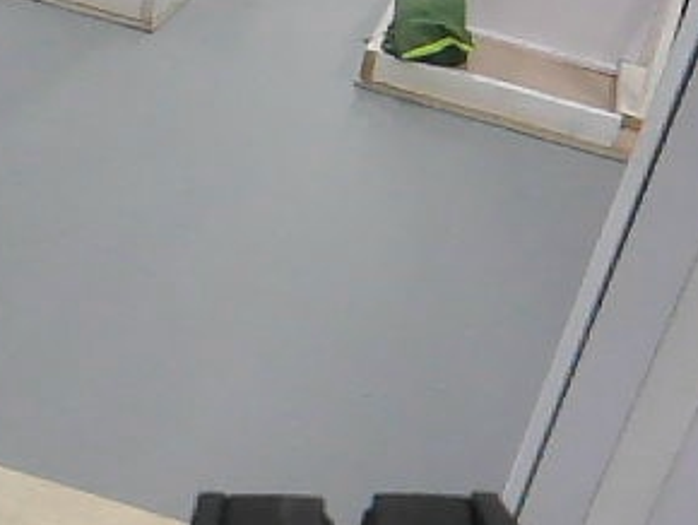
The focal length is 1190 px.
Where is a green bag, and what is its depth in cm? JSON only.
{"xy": [427, 34], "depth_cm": 275.9}
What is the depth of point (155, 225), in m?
2.062
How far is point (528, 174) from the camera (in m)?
2.549
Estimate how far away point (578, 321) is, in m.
0.576
